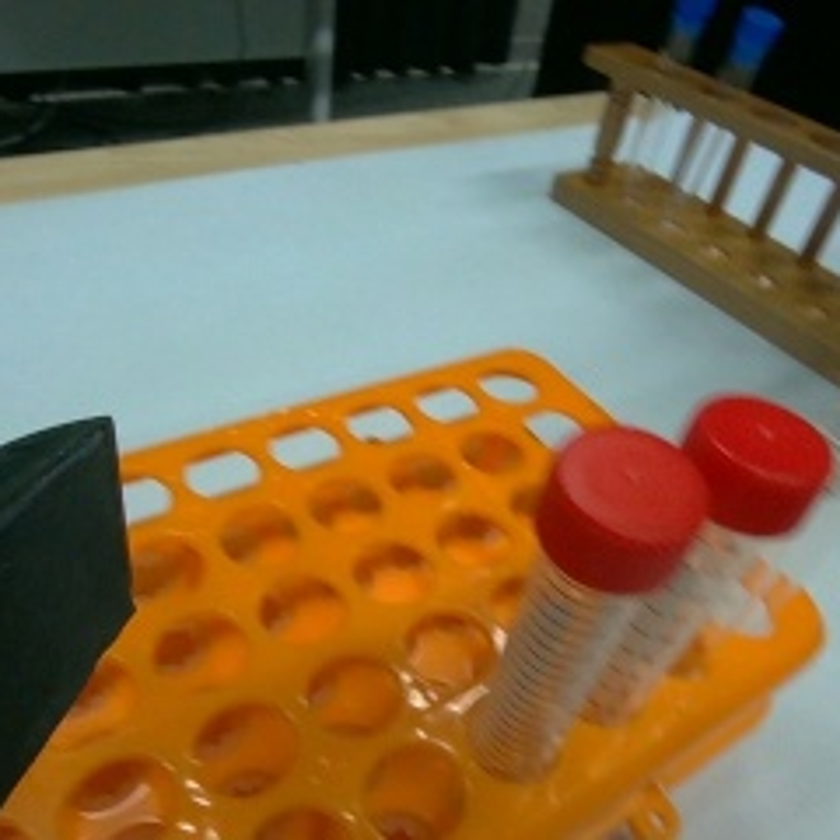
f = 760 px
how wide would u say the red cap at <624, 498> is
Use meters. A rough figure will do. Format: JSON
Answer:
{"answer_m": 0.02}
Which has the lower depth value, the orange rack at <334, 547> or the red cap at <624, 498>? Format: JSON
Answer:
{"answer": "red cap"}
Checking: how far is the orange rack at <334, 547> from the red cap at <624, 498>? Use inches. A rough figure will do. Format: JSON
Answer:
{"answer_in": 4}
